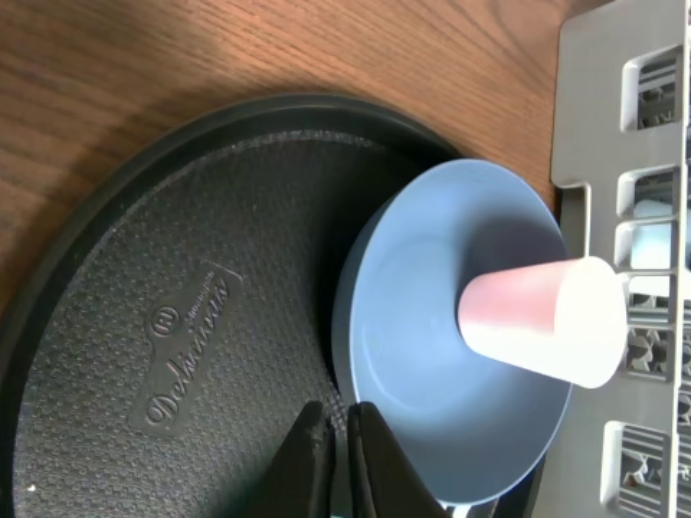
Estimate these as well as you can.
How far is the surface at x=292, y=56 from where the picture was taken? Give it in centimeters. Digits only.
Answer:
27.0
camera to the surface at x=500, y=212 longer than camera to the surface at x=88, y=75? Reply YES or NO.
Answer:
YES.
Estimate the camera's range to the surface at x=652, y=416. Give it in centimeters. Digits only.
Answer:
31.8
Say the depth of the surface at x=602, y=392. Give it in centimeters. Digits only.
Answer:
34.5
Who's farther from the camera here, the surface at x=313, y=271 or the surface at x=121, y=356?
Answer:
surface at x=313, y=271
